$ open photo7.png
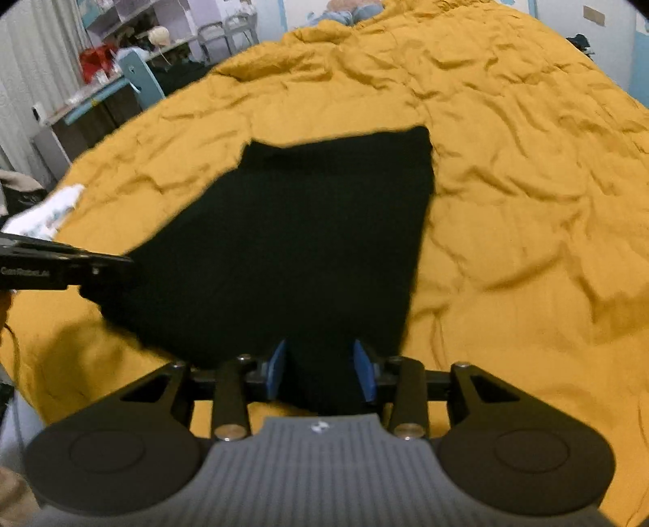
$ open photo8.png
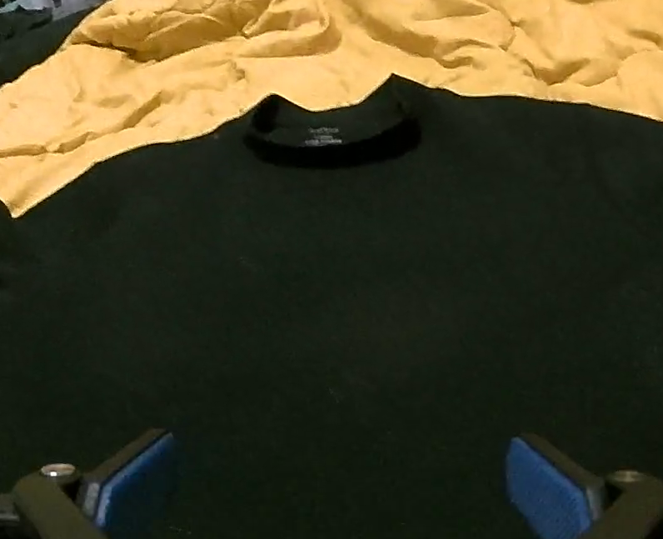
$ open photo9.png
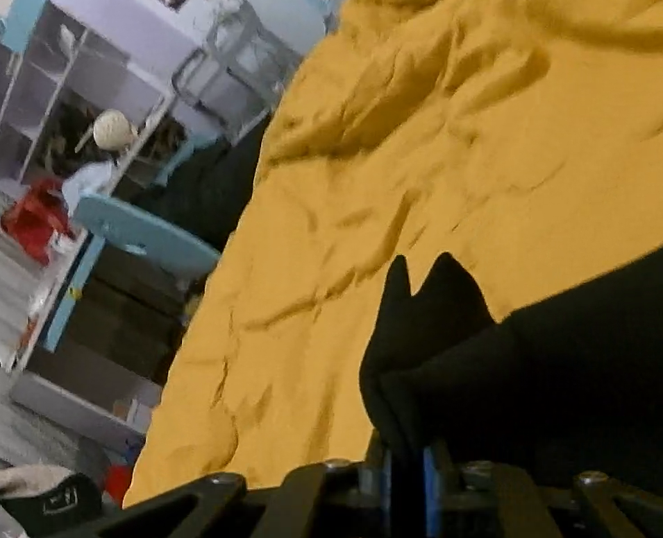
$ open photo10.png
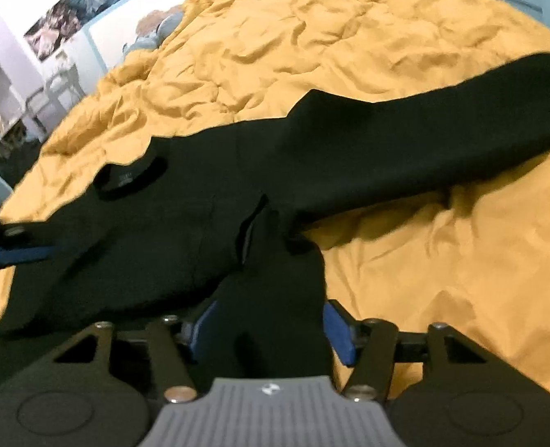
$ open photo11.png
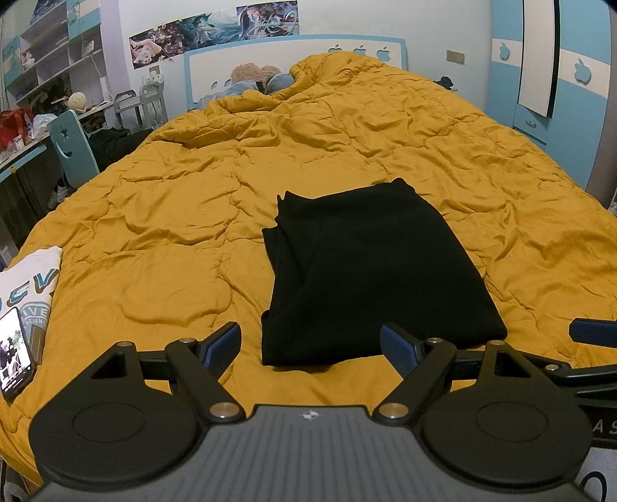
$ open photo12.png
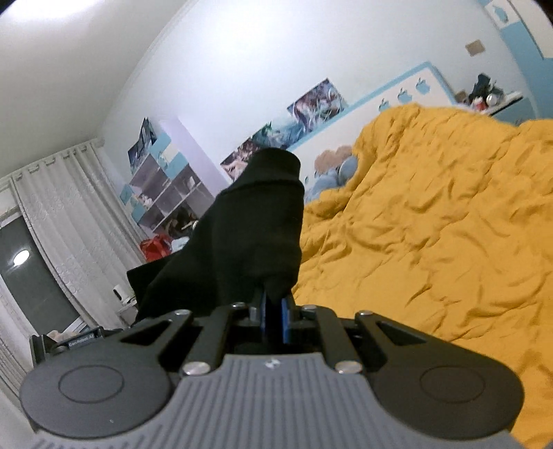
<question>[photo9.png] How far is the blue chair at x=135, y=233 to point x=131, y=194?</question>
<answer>94 cm or so.</answer>
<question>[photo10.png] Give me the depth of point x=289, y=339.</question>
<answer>It's about 19 cm away.</answer>
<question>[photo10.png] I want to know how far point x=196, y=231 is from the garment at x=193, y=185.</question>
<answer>They're about 9 cm apart.</answer>
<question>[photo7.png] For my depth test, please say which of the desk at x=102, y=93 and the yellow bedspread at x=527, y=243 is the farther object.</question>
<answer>The desk.</answer>
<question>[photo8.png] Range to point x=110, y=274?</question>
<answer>Depth: 42 cm.</answer>
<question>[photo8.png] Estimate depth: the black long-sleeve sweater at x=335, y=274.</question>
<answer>Roughly 37 cm from the viewpoint.</answer>
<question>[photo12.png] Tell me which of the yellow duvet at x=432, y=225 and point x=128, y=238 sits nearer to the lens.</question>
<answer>The yellow duvet at x=432, y=225 sits closer.</answer>
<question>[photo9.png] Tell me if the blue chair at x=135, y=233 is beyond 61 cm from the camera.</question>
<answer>Yes.</answer>
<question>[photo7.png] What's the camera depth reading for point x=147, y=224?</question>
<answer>The depth is 37 cm.</answer>
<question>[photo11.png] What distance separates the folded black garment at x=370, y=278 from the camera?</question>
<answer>32 cm or so.</answer>
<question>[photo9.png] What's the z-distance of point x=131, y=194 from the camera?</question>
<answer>Close to 207 cm.</answer>
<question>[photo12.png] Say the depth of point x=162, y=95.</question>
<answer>Roughly 229 cm from the viewpoint.</answer>
